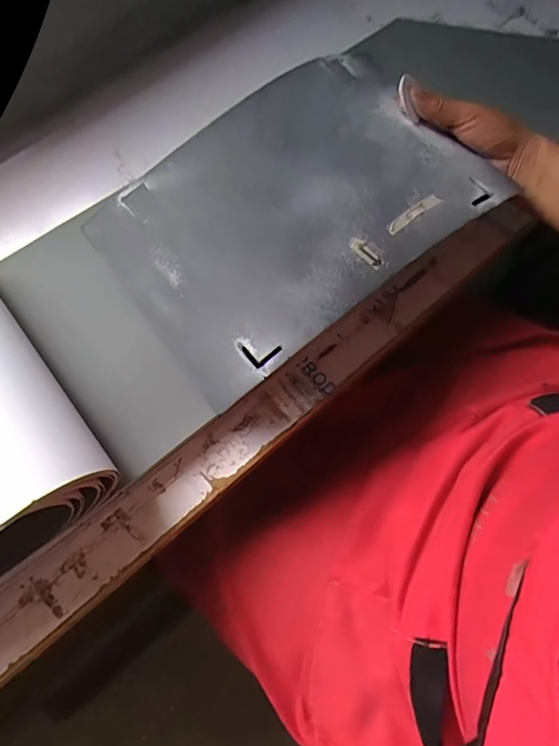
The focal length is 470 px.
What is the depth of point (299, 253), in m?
0.395
